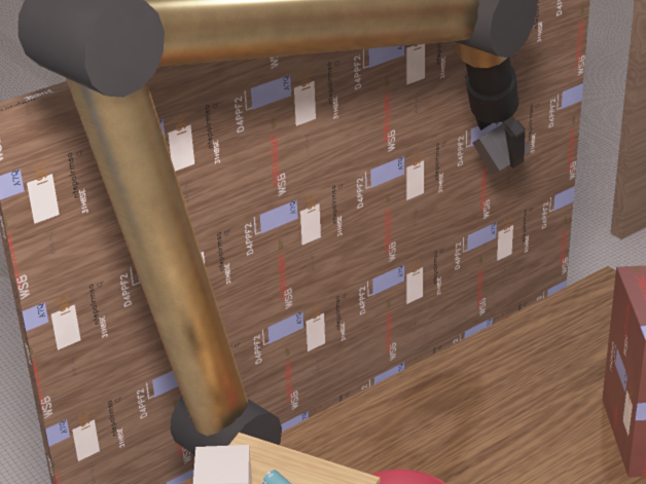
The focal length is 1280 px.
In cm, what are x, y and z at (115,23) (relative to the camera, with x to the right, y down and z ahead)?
(-17.8, -18.8, 109.7)

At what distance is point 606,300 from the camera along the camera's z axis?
196.0cm

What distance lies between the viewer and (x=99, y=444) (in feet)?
5.494

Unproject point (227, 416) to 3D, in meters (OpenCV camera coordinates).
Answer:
(-0.107, 0.196, 1.446)

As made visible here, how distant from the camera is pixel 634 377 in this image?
1584 mm

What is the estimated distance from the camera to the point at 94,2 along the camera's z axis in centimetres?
109.6

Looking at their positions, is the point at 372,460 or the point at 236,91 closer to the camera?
the point at 236,91

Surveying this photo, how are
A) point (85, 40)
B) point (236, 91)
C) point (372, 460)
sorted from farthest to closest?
point (372, 460) > point (236, 91) > point (85, 40)

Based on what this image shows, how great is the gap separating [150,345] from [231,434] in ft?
0.826

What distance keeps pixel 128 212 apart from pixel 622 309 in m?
0.693

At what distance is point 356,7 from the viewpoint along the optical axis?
1.303 meters

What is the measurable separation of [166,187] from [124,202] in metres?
0.042

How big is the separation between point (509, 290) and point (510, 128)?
19.82 inches

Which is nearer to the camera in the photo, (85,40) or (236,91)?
(85,40)

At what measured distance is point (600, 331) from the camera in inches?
74.66

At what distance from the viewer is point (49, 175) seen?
1448mm

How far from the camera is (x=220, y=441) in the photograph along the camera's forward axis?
1.454 m
